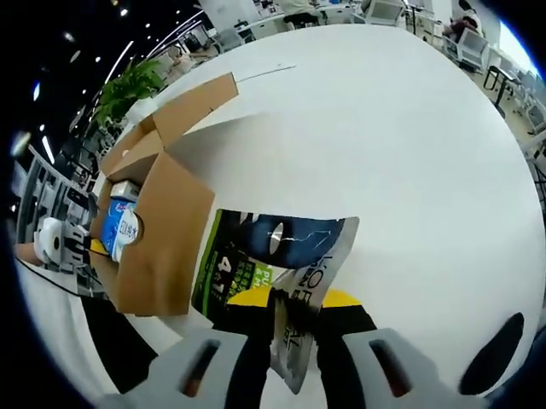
What is the true 3D distance from the white table at (409, 145) to the point at (374, 256) in millimetres? Use a full sentence. Answer: A straight line from the white table at (409, 145) to the point at (374, 256) would be 127 millimetres long.
What is the true 3D distance from the cardboard box at (158, 230) to the point at (408, 197) in millimetres? Use a full sentence. Answer: A straight line from the cardboard box at (158, 230) to the point at (408, 197) would be 226 millimetres long.
What is the true 3D distance from the point at (306, 62) to the point at (222, 91) in millimetres? Use a full sentence. Answer: A straight line from the point at (306, 62) to the point at (222, 91) would be 238 millimetres long.
What is the true 3D distance from the point at (363, 149) to the point at (380, 170) in millimetres? Use a full sentence. Answer: A straight line from the point at (363, 149) to the point at (380, 170) would be 31 millimetres long.
Range to the white table at (409, 145) in millimetres? Use a full sentence. Answer: The depth at the white table at (409, 145) is 154 millimetres.
What's the distance to the cardboard box at (158, 230) from the camera position in millimetres? Use a full sentence. Answer: Looking through the camera, the cardboard box at (158, 230) is about 130 millimetres away.
Depth reading at the point at (363, 149) in millimetres? Use a full sentence. Answer: The distance between the lens and the point at (363, 149) is 170 millimetres.
depth from camera for the point at (408, 197)
Report lengths in millimetres. Use a full sentence. Answer: Seen from the camera, the point at (408, 197) lies at a depth of 136 millimetres.
